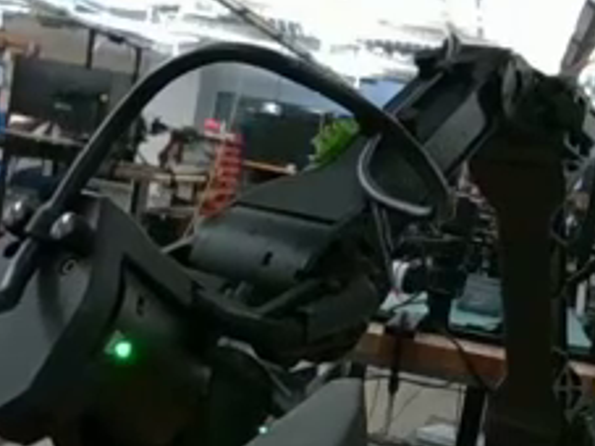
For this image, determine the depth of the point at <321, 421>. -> Roughly 0.09 meters
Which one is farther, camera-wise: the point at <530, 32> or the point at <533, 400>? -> The point at <530, 32>
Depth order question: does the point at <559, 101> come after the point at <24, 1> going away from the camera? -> No
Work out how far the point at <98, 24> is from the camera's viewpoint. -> Roughly 5.80 meters
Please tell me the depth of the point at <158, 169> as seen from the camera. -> Roughly 5.32 meters
